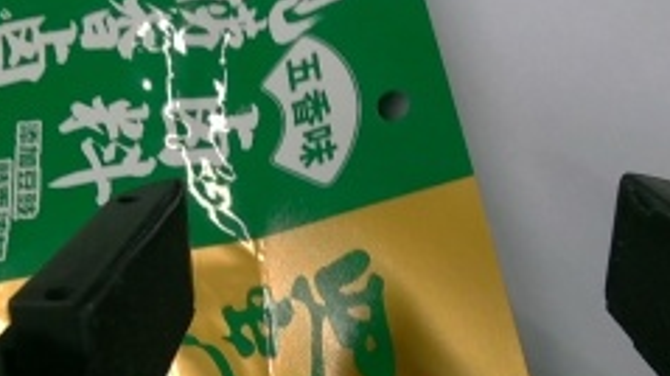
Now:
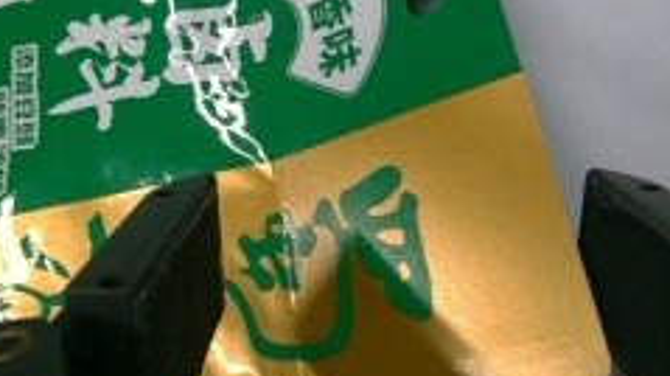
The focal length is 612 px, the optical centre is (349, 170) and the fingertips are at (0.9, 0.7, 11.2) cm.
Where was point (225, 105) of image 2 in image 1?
[214, 187]
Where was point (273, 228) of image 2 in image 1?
[254, 300]
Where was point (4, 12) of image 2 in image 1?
[10, 89]
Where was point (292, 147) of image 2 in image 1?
[274, 228]
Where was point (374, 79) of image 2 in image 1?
[348, 173]
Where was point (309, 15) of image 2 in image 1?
[292, 111]
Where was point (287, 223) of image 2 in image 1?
[267, 296]
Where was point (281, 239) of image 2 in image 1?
[261, 311]
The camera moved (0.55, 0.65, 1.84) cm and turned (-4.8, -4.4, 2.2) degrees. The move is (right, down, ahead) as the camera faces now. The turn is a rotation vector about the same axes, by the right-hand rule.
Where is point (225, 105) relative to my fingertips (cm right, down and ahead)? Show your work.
In image 1: (214, 187)
Lens distortion: small
Corrected for the turn = (214, 187) rotated by (4.8, 4.4, -2.2) degrees = (262, 140)
Parallax in x = 262 − 225 = 37 px
Pixels from centre = 262 − 349 = -87 px
Depth = (focal length × move right − pixels from centre × move ahead) / parallax = (612 × 0.55 − (-87) × 1.84) / 37 = (336.6 − (-160.08)) / 37 = 496.68 / 37 = 13.4 cm
Right of the camera = (x − centre x) × depth / focal length = (225 − 349) × 13.4 / 612 = -2.7 cm
Down from the camera = (y − centre y) × depth / focal length = (105 − 170) × 13.4 / 612 = -1.4 cm
From the fingertips = (right, down, depth) − fingertips = (-2.7, -1.4, 13.4) − (0.9, 0.7, 11.2) = (-3.6, -2.1, 2.2) cm
Is that point where the fingertips would close? no
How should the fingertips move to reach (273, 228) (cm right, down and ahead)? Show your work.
In image 1: (254, 300)
Lens distortion: small
Corrected for the turn = (254, 300) rotated by (4.8, 4.4, -2.2) degrees = (307, 249)
Parallax in x = 307 − 273 = 34 px
Pixels from centre = 307 − 349 = -42 px
Depth = (focal length × move right − pixels from centre × move ahead) / parallax = (612 × 0.55 − (-42) × 1.84) / 34 = (336.6 − (-77.28)) / 34 = 413.88 / 34 = 12.2 cm
Right of the camera = (x − centre x) × depth / focal length = (273 − 349) × 12.2 / 612 = -1.5 cm
Down from the camera = (y − centre y) × depth / focal length = (228 − 170) × 12.2 / 612 = 1.2 cm
From the fingertips = (right, down, depth) − fingertips = (-1.5, 1.2, 12.2) − (0.9, 0.7, 11.2) = (-2.4, 0.5, 1.0) cm
Is that point where the fingertips would close? maybe
